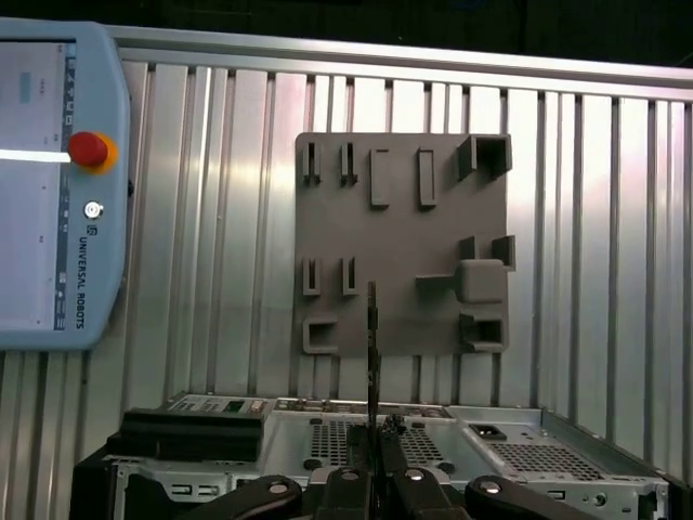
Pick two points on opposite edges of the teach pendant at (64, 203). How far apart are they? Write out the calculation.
True size ≈ 29.1 cm
Opposite edges: (64, 22), (64, 349)
Apparent size = 349 − 22 = 327 px
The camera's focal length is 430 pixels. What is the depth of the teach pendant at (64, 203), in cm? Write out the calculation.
Distance = focal length × true size ÷ apparent size = 430 × 29.1 ÷ 327 = 38.3 cm
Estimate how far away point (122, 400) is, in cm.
40.1
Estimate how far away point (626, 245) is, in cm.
43.2
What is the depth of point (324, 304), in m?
0.410
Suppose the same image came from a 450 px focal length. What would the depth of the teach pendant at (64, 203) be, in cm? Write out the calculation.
Distance = focal length × true size ÷ apparent size = 450 × 29.1 ÷ 327 = 40.0 cm
